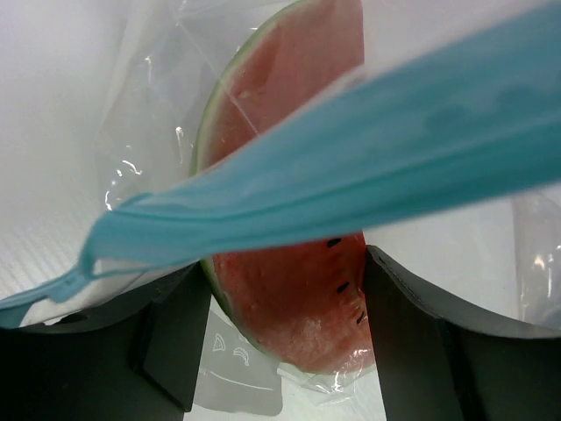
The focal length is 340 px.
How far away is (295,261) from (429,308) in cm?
5.3

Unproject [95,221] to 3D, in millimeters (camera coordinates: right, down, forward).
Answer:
(-90, 5, 163)

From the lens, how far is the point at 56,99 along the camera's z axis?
6.11 inches

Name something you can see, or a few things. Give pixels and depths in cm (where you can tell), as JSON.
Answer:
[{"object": "strip", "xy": [351, 167]}, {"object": "red watermelon slice", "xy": [288, 290], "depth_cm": 12.4}]

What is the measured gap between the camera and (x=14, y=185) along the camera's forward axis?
15.5 centimetres

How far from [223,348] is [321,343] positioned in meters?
0.077

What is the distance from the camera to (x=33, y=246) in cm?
16.0

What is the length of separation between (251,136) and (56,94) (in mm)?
110

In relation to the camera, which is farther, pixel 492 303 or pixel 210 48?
pixel 492 303

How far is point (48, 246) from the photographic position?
16.2cm

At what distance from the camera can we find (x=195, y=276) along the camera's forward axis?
0.117 m

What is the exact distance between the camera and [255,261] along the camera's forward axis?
0.388 ft

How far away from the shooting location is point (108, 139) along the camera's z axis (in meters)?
0.162

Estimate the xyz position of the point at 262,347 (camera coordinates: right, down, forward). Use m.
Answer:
(-0.008, 0.051, 0.127)

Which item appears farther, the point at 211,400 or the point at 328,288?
the point at 211,400

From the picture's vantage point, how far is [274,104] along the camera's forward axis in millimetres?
107

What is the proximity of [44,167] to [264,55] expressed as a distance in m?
0.121
